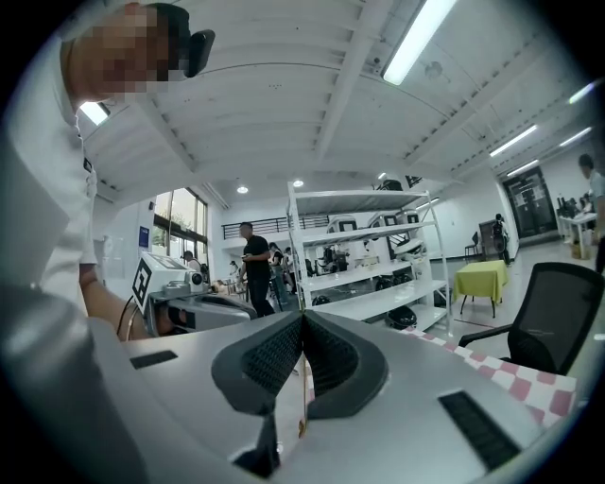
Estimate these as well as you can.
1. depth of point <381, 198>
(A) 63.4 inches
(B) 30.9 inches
A
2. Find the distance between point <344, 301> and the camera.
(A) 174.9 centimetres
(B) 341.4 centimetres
A
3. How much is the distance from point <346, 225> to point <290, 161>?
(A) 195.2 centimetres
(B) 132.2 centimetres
B
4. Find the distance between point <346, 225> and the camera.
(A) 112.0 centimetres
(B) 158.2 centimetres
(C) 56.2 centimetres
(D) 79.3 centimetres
B
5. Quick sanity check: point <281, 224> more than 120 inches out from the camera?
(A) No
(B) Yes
B
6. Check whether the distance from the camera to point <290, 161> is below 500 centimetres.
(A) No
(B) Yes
B
